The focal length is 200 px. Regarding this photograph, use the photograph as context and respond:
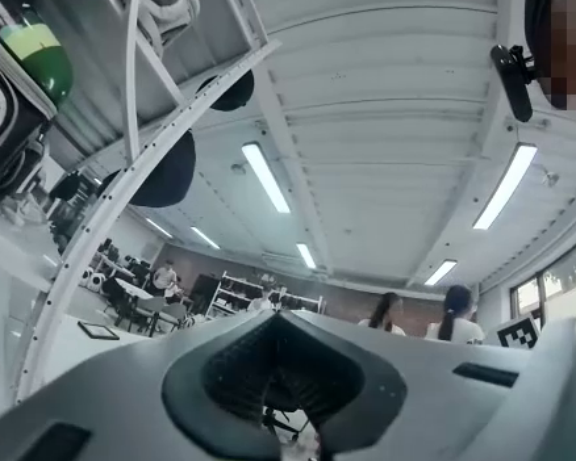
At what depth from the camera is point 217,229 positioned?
5218mm

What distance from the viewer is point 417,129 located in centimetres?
155.6

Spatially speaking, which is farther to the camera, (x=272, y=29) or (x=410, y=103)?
(x=410, y=103)

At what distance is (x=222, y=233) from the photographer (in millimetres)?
5272

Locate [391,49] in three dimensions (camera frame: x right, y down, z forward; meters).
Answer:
(0.788, -1.313, 1.048)

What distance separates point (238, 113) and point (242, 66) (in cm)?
177.9

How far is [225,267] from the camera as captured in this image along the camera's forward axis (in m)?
5.536

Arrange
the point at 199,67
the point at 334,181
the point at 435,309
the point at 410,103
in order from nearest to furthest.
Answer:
1. the point at 199,67
2. the point at 410,103
3. the point at 334,181
4. the point at 435,309

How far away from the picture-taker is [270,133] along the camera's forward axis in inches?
83.67

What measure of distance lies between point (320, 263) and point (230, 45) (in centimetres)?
477.5

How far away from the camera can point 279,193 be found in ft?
8.179

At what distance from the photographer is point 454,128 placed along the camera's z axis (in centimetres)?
139.2

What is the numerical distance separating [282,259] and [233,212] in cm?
189.3

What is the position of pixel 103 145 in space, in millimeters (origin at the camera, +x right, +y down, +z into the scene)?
(-763, -343, 588)

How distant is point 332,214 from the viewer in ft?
10.570

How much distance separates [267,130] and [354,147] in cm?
98.8

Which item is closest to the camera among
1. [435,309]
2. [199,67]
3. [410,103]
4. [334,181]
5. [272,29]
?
[199,67]

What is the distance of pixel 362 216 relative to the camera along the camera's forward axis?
3.016 m

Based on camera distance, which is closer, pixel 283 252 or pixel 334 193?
pixel 334 193

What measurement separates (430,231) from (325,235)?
1878mm

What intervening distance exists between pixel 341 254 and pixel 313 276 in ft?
3.729

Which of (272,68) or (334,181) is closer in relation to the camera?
(272,68)

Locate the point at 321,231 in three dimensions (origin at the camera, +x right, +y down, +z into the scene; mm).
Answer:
(614, 27, 3639)
